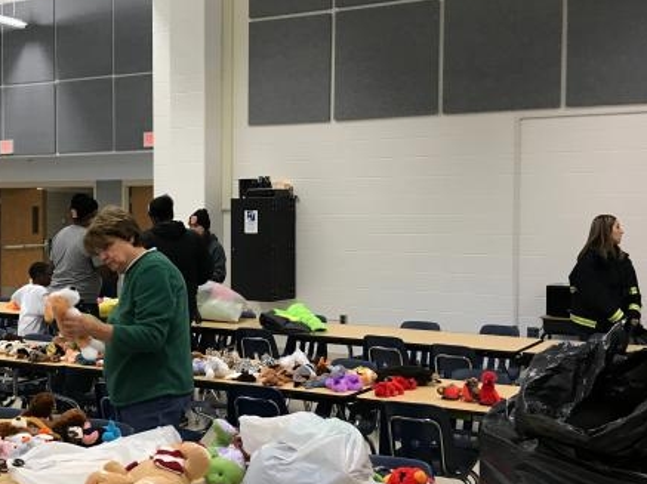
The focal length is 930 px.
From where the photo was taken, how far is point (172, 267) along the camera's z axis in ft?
12.7

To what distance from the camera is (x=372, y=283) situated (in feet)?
32.0

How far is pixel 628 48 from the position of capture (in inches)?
338

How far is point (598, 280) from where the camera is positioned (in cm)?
692

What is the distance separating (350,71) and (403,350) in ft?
13.4

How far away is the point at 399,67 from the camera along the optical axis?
9.53m

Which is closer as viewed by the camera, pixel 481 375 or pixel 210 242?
pixel 481 375

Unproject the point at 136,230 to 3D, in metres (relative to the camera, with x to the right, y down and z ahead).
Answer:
(-0.77, -0.05, 3.80)

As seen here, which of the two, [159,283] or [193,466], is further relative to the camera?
[159,283]

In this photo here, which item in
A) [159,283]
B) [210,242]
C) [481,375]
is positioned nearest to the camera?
[159,283]

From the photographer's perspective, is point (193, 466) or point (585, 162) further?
point (585, 162)

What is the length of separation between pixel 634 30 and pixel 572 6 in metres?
0.60

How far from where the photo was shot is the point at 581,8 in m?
8.76

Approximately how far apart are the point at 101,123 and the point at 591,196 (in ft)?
23.4

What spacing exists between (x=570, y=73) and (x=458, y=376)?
422cm

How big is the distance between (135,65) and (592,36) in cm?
649

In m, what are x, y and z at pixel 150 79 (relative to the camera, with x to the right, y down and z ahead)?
(-2.38, -2.24, 12.67)

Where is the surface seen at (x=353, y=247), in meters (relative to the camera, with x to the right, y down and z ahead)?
(0.30, 0.06, 9.85)

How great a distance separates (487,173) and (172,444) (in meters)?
6.44

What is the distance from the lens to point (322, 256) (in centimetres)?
1004

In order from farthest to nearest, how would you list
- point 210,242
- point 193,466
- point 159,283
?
point 210,242 → point 159,283 → point 193,466

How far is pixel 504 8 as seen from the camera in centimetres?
905

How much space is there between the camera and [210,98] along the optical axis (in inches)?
400
